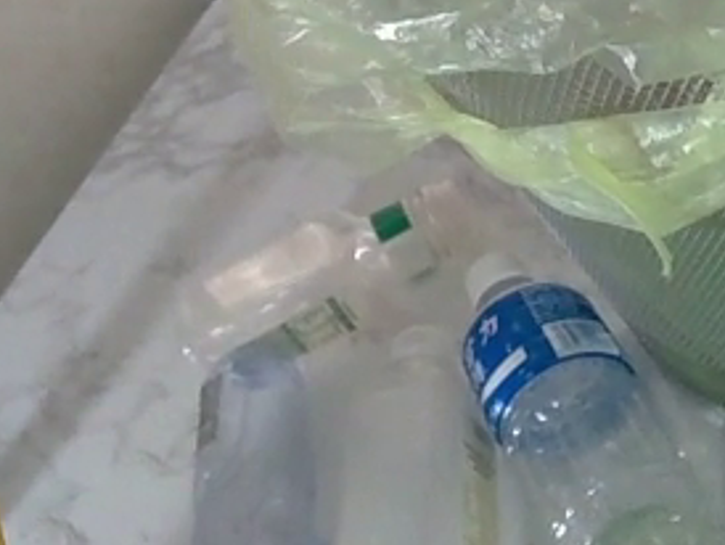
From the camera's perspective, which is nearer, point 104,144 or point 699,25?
point 699,25

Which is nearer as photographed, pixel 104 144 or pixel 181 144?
pixel 181 144

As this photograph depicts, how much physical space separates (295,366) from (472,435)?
0.13m

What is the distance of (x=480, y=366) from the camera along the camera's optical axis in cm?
44.3

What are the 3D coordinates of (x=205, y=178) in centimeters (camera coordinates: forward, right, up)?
(74.4, -11.0, 6.7)

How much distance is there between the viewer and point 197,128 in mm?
793

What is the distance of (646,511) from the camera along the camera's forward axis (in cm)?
37.8

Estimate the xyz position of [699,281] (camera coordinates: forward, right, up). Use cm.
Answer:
(31.9, 10.5, -0.3)

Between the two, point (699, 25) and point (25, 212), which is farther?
point (25, 212)

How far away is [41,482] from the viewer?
0.64m

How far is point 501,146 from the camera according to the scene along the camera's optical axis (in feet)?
0.93

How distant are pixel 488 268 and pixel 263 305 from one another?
128 millimetres

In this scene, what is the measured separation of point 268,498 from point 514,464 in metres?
0.12

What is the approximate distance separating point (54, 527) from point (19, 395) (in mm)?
125

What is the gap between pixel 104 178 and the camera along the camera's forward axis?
0.82 metres

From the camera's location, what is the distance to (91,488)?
2.022 ft

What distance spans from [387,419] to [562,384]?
3.44 inches

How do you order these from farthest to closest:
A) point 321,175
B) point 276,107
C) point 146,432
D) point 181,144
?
point 181,144, point 321,175, point 146,432, point 276,107

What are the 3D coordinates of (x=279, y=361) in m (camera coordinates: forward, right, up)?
(0.543, -0.041, -0.044)

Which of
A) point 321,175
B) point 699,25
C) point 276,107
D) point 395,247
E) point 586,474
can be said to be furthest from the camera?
point 321,175

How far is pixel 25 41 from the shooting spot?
87.0cm

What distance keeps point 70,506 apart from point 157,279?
0.15m

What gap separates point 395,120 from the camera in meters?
0.28
